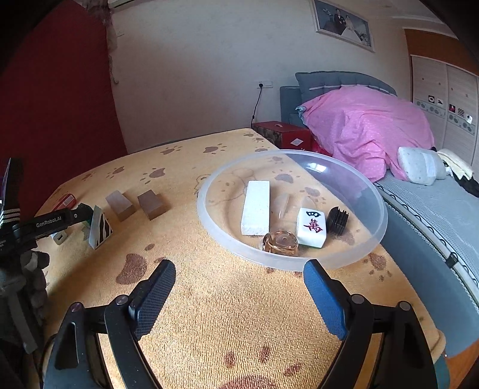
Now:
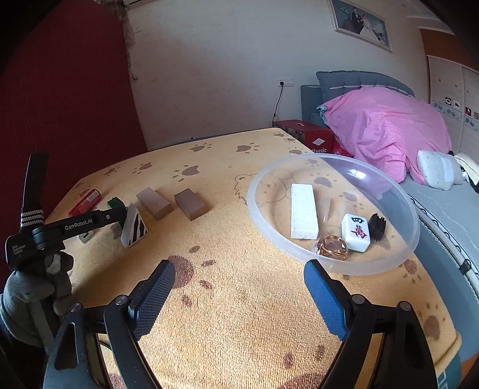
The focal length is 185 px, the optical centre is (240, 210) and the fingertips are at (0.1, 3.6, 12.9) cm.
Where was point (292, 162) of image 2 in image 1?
[252, 160]
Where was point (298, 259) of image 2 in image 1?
[243, 256]
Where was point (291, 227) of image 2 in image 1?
[241, 224]
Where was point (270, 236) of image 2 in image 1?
[215, 233]
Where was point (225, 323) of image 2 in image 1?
[170, 317]
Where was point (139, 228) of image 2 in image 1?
[104, 229]
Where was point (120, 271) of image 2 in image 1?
[87, 270]
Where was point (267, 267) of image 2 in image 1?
[214, 263]
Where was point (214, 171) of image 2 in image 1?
[179, 173]
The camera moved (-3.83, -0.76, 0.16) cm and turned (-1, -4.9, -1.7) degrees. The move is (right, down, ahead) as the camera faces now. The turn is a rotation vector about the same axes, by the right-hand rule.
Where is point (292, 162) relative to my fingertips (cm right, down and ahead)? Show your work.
Match in image 1: (252, 160)
Lens distortion: too large to triangulate
Depth ≈ 27.9 cm
Right of the camera ≈ 8.2 cm
Down from the camera ≈ -7.7 cm
Offset = (right, down, depth) - fingertips = (8.2, -7.7, 27.9) - (0.1, 3.6, 12.9) = (8.1, -11.3, 15.0) cm
Between the fingers? no
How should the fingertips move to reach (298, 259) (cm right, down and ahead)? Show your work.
Match in image 1: (243, 256)
Lens distortion: too large to triangulate
Depth ≈ 14.3 cm
Right of the camera ≈ 4.7 cm
Down from the camera ≈ 4.0 cm
Offset = (right, down, depth) - fingertips = (4.7, 4.0, 14.3) - (0.1, 3.6, 12.9) = (4.6, 0.4, 1.4) cm
Between the fingers? maybe
